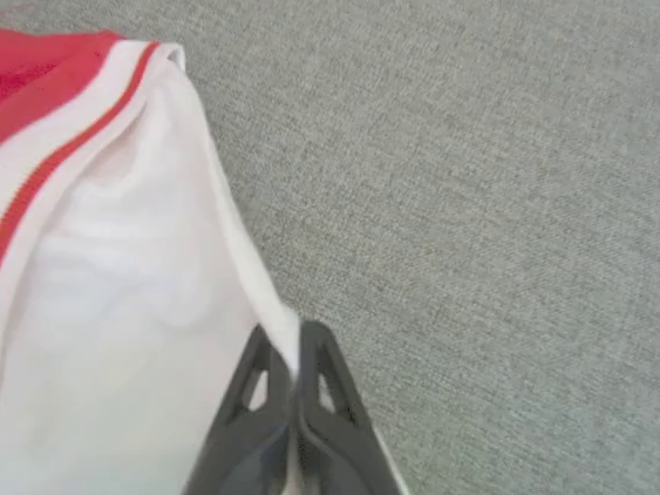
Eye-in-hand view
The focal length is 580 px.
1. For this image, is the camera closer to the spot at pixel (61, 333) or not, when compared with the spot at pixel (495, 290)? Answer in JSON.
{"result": true}
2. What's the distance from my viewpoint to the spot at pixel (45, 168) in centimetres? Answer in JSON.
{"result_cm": 12.1}
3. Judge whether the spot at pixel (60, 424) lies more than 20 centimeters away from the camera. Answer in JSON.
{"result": false}
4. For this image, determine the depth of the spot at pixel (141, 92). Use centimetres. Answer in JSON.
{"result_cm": 13.3}
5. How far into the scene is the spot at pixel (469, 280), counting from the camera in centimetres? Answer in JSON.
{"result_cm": 15.1}
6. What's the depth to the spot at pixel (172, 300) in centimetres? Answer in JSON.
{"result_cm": 12.6}
